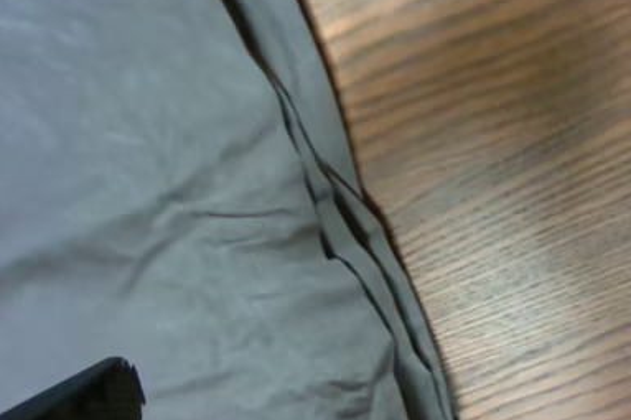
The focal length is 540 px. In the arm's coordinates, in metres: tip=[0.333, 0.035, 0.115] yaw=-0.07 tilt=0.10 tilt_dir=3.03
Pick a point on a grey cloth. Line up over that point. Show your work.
Grey cloth: pixel (117, 213)
Spot straight below the gripper: (422, 151)
Gap right in the image ≈ -0.134 m
Gap up in the image ≈ -0.034 m
Image right, in the arm's axes = (cos(yaw), sin(yaw)) = (cos(-0.07), sin(-0.07)) = (0.998, -0.070)
Image up, in the arm's axes = (-sin(yaw), cos(yaw)) = (0.070, 0.998)
Move = gap right * image right + gap up * image up = -0.134 * (0.998, -0.070) + (-0.034) * (0.070, 0.998) = (-0.136, -0.025) m
Goal = tip + move = (0.333, 0.035) + (-0.136, -0.025) = (0.197, 0.010) m
Length of the move = sqrt((-0.136)^2 + (-0.025)^2) = 0.138 m
Lined up already (within 0.02 m)? 0.138 >= 0.02, so no
